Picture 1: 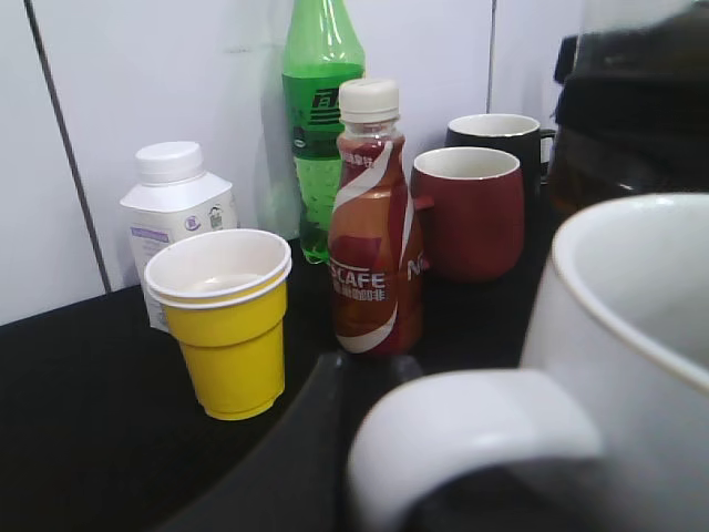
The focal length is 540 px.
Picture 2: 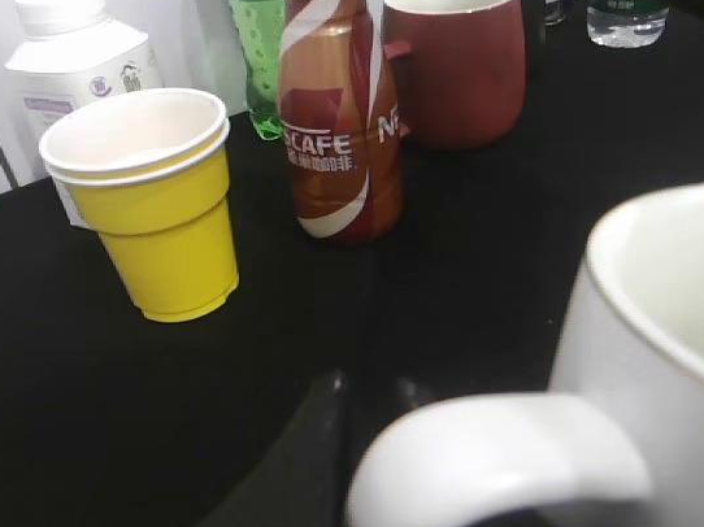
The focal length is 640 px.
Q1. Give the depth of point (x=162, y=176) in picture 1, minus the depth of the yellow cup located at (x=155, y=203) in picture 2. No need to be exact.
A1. 8 cm.

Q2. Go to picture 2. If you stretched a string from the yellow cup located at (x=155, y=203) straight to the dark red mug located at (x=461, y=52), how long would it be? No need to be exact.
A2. ~19 cm.

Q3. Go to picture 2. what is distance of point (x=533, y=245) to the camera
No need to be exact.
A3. ~29 cm.

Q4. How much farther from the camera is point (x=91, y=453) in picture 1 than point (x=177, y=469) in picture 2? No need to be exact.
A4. 5 cm.

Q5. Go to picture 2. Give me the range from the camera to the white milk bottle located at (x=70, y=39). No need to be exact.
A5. ~29 cm.

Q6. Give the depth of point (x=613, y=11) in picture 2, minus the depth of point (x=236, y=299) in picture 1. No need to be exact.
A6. 22 cm.

